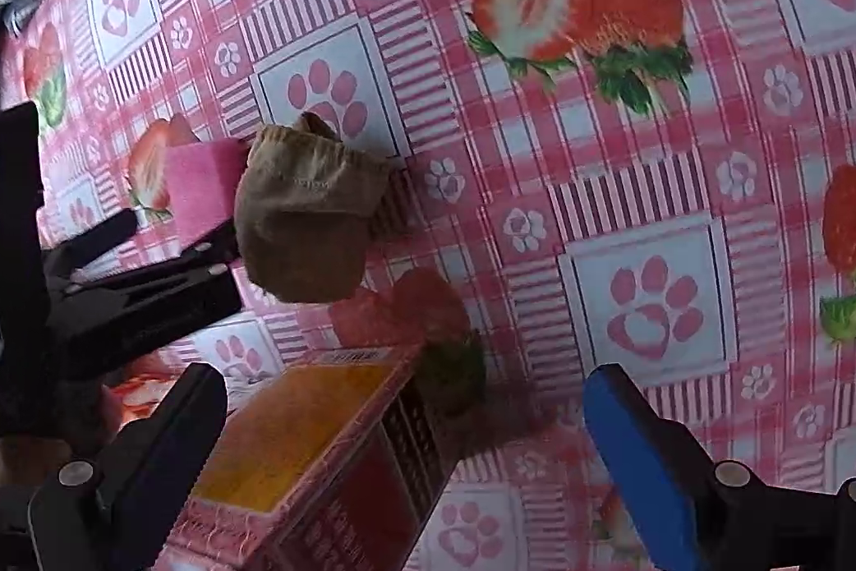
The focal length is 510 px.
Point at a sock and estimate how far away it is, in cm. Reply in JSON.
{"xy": [309, 219], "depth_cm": 20.3}
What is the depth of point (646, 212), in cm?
18.8
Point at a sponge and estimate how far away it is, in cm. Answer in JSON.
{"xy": [202, 186], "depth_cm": 24.6}
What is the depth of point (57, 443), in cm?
15.4
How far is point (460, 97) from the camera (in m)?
0.205
